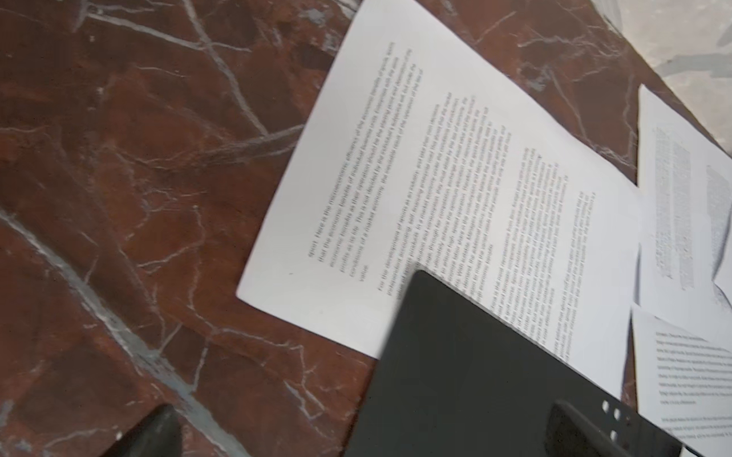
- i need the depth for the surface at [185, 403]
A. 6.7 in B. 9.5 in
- A. 6.7 in
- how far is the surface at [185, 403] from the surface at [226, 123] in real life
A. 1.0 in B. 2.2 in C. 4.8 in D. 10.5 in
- C. 4.8 in
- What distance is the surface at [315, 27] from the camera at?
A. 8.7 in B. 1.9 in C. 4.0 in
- A. 8.7 in
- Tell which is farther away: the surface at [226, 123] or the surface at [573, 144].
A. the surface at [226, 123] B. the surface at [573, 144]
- B. the surface at [573, 144]
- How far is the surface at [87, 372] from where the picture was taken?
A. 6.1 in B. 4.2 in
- A. 6.1 in
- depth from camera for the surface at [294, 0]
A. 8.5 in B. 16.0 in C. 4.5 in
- A. 8.5 in
